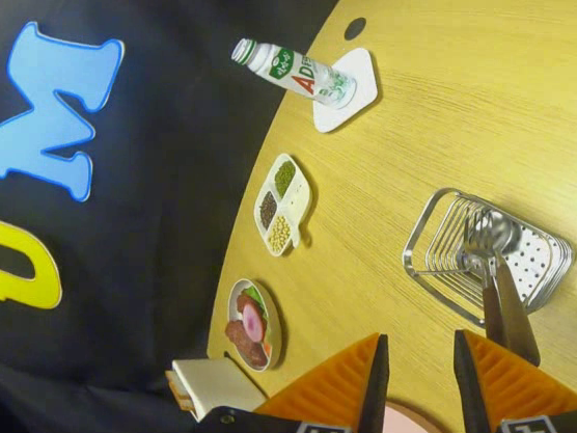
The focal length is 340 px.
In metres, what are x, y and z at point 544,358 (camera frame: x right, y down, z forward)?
(0.196, 0.144, 0.199)

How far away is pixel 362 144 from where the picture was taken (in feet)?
1.563

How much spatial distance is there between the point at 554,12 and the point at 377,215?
37.3 cm

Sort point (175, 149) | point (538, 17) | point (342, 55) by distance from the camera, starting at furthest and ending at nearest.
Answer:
point (175, 149) > point (342, 55) > point (538, 17)

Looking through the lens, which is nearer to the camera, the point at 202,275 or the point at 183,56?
the point at 183,56

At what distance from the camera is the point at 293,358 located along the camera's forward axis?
1.783 ft

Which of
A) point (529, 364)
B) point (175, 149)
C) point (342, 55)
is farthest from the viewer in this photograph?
point (175, 149)

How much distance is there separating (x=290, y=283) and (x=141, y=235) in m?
0.449

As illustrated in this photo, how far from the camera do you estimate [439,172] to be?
344 millimetres

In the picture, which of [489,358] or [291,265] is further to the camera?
[291,265]

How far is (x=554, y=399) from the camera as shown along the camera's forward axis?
0.210 feet

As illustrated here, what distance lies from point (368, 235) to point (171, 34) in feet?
2.126

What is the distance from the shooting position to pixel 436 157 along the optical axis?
0.353 m

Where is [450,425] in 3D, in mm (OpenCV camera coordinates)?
(141, 257, 265)

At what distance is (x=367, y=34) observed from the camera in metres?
0.557

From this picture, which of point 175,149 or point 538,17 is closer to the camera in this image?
point 538,17

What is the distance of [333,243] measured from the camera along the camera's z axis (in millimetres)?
488

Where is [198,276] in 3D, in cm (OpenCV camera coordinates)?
(-25.8, 18.4, 91.2)

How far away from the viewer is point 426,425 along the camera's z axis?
0.911 feet

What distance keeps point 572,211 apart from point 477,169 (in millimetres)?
116

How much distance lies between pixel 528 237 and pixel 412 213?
149 millimetres

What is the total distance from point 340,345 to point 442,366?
170 mm

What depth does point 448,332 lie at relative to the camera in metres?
0.293
